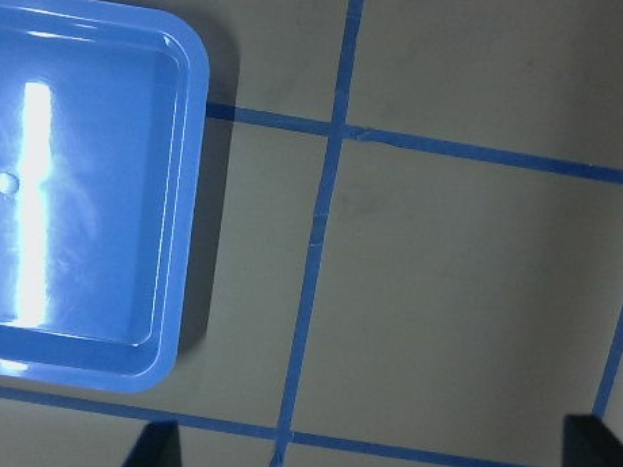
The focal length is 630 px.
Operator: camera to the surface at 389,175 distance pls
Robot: 0.445 m
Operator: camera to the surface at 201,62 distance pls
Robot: 0.397 m
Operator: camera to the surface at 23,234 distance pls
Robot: 0.458 m
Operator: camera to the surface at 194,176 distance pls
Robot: 0.416 m
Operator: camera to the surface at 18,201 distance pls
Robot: 0.452 m
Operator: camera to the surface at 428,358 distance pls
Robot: 0.480 m
